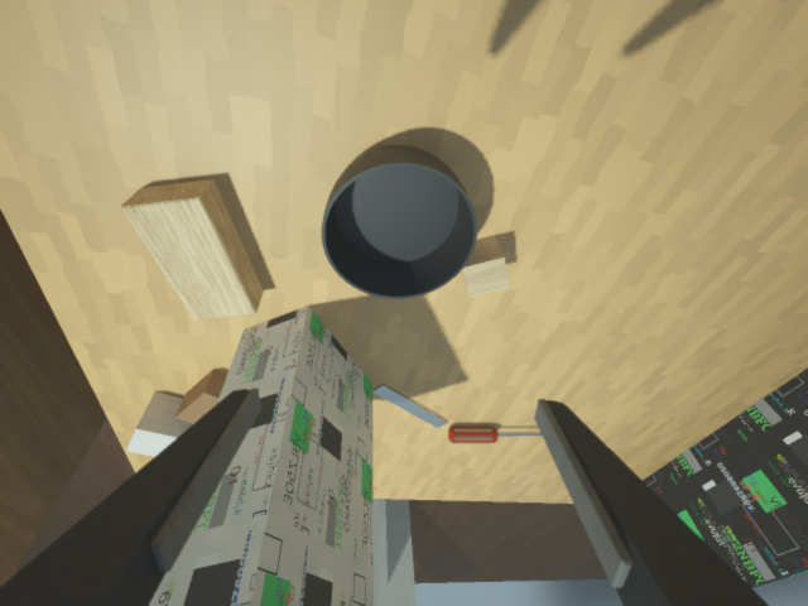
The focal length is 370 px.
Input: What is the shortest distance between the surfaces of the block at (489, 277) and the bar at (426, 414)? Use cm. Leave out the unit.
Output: 18.5
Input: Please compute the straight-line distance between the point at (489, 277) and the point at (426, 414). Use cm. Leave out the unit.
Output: 26.6
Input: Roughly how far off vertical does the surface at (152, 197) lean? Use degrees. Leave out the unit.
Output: 1
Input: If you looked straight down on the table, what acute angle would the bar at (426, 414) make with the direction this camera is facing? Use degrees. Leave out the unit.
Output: 38
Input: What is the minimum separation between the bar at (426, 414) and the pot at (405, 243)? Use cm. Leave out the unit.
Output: 18.1
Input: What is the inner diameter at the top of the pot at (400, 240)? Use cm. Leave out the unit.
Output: 11.0
